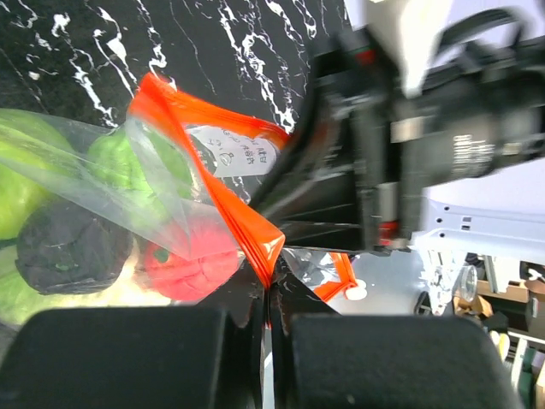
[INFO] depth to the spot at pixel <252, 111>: 445 millimetres
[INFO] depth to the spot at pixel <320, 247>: 198 millimetres
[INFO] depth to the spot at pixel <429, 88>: 145 millimetres
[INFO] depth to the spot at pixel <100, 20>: 314 millimetres
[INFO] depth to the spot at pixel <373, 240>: 179 millimetres
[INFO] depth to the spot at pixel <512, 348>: 3457 millimetres
